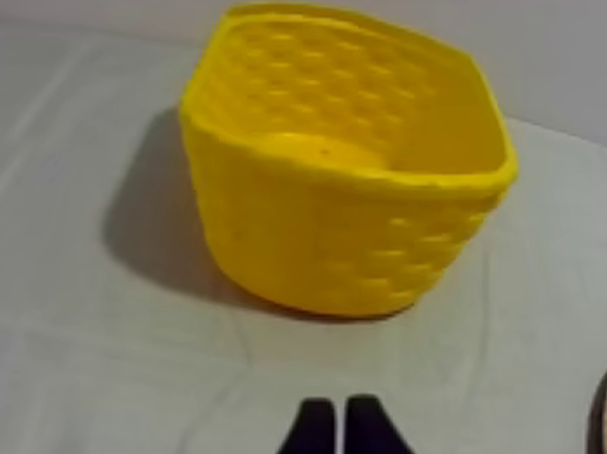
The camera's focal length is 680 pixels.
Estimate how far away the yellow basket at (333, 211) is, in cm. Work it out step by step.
Actual span ≈ 17.4 cm
Edges: (180, 112), (486, 214)
Span in the image = √((486 - 180)² + (214 - 112)²) = 323 px
Depth = focal length × actual span / span in the image = 680 × 17.4 / 323 = 36.6 cm
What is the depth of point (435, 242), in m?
0.367
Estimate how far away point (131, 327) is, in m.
0.375
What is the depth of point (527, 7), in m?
0.619
